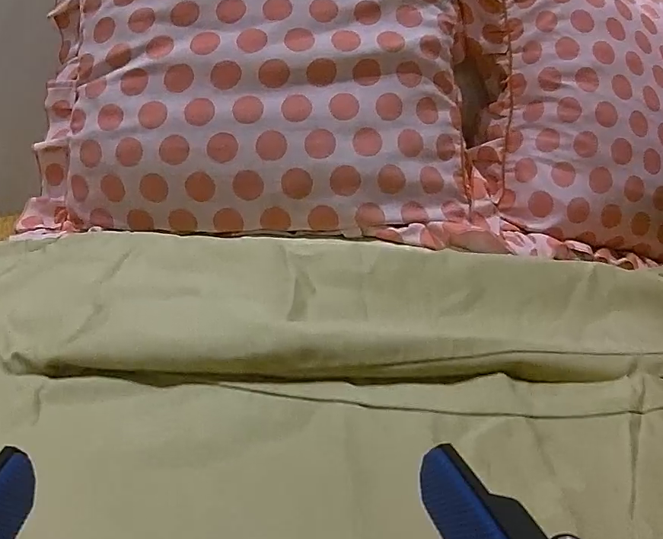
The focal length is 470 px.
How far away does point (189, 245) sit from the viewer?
0.381 meters

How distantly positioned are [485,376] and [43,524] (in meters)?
0.239

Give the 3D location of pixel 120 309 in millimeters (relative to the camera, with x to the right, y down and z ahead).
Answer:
(-128, 23, 264)

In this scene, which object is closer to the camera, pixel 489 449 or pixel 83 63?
pixel 489 449

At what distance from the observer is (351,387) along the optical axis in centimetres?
24.1

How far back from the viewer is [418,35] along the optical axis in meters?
0.428

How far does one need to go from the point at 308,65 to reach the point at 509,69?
9.68 inches

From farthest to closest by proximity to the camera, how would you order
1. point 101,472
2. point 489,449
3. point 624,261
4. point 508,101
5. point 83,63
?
point 508,101, point 624,261, point 83,63, point 489,449, point 101,472

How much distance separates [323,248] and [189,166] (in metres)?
0.152

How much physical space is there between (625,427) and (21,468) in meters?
0.286

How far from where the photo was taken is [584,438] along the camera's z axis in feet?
0.706

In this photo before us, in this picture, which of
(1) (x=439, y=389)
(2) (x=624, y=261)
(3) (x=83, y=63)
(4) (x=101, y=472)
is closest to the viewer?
(4) (x=101, y=472)

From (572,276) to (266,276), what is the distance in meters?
0.251

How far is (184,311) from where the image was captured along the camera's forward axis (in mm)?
266

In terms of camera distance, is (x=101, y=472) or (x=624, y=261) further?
(x=624, y=261)

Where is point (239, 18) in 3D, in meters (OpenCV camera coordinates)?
(-0.076, -0.245, 0.402)

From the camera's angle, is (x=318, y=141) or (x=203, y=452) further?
(x=318, y=141)

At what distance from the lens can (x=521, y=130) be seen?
484 millimetres

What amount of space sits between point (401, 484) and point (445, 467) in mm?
99

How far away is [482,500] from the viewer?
0.084m

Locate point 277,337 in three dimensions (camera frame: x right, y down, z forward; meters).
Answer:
(-0.028, 0.036, 0.243)

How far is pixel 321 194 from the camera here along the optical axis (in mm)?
430

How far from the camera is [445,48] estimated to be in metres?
0.445
